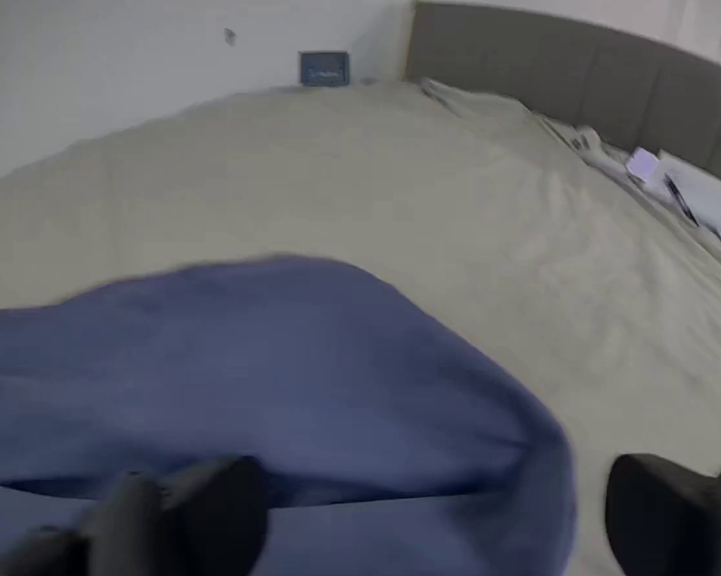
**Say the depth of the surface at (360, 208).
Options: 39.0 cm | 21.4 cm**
39.0 cm

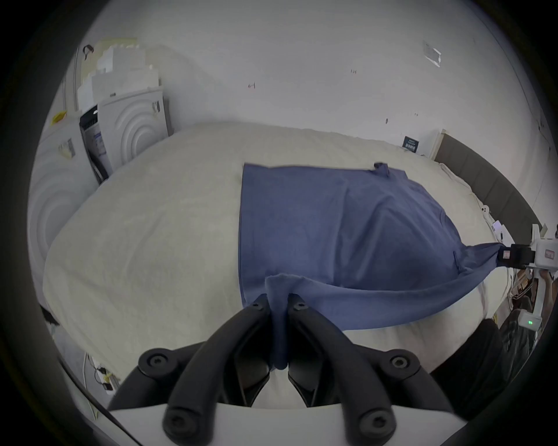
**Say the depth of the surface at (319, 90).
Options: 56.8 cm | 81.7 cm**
81.7 cm

